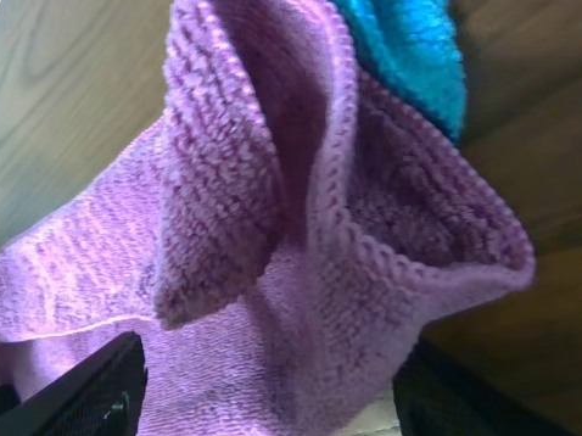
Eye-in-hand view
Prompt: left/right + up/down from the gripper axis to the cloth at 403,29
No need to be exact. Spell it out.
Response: Right: three centimetres and up: seven centimetres.

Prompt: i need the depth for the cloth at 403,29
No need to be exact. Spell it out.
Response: Nine centimetres.

